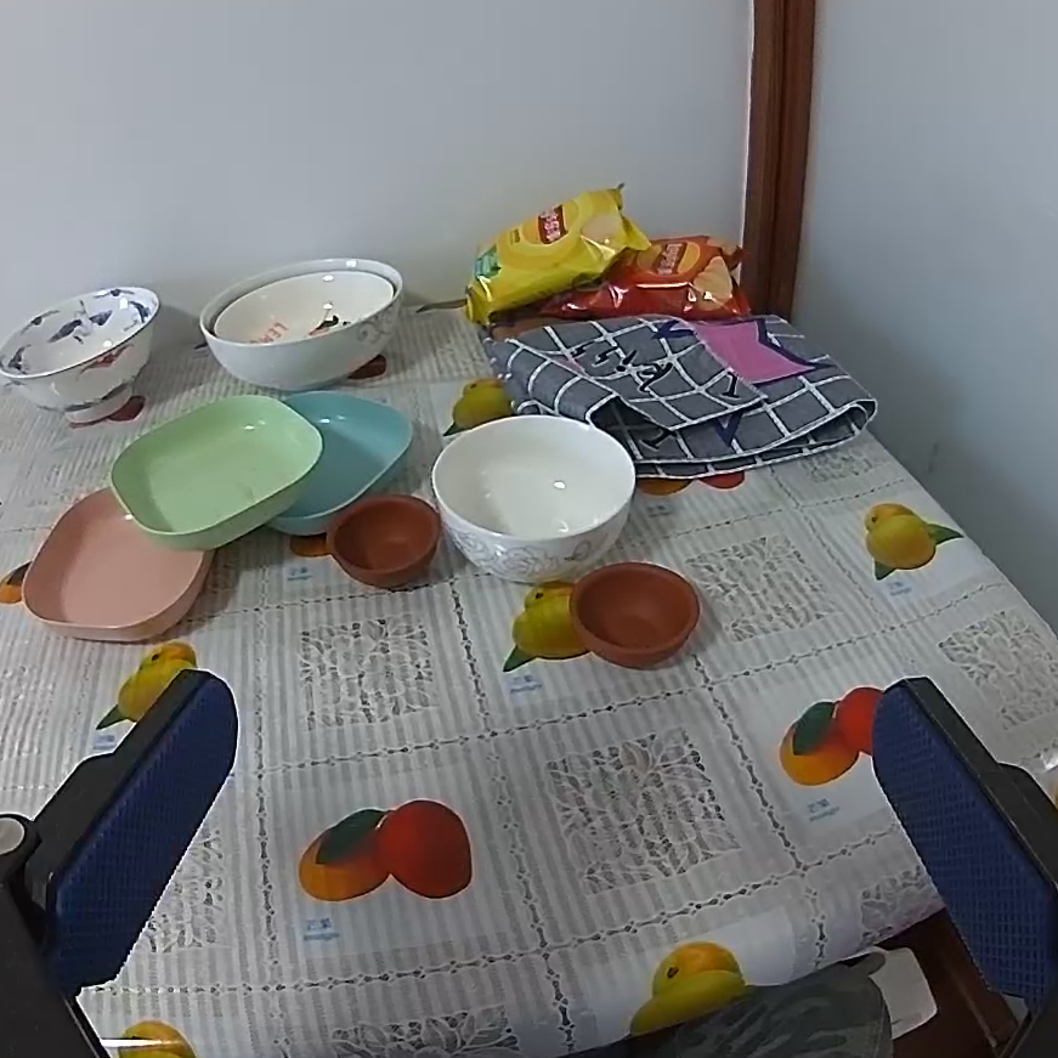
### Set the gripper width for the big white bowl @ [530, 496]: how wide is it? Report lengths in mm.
118

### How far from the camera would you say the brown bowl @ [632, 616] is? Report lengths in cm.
41.6

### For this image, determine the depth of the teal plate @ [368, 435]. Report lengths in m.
0.567

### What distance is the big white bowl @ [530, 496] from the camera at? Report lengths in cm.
49.3

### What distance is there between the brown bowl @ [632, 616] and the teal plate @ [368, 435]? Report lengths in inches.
10.4

